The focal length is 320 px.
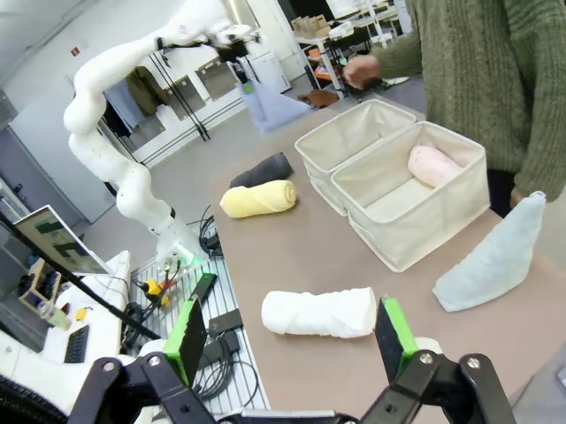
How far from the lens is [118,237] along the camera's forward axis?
11.087 ft

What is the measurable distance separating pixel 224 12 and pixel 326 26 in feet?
8.64

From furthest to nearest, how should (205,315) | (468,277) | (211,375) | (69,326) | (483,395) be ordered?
(69,326) → (205,315) → (211,375) → (468,277) → (483,395)

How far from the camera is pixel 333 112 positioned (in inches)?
47.81

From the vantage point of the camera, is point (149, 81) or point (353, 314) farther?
point (149, 81)

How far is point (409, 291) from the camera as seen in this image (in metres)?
0.57

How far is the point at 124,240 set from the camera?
326.5cm

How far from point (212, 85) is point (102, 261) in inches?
143.08

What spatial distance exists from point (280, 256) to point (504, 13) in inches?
28.87

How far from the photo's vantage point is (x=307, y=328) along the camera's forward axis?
55.5 cm

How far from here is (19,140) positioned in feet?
10.61

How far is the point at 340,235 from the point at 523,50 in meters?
0.57

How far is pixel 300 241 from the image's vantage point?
0.80 meters

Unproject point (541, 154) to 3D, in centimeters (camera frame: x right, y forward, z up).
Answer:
(44.4, 41.4, 11.5)

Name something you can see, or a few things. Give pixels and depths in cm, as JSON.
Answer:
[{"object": "white roll", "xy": [320, 311], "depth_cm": 53.9}]

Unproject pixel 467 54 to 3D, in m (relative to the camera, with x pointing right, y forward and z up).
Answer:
(0.355, 0.488, 0.322)

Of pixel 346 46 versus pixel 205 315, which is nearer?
pixel 205 315

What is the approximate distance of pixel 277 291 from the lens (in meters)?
0.62
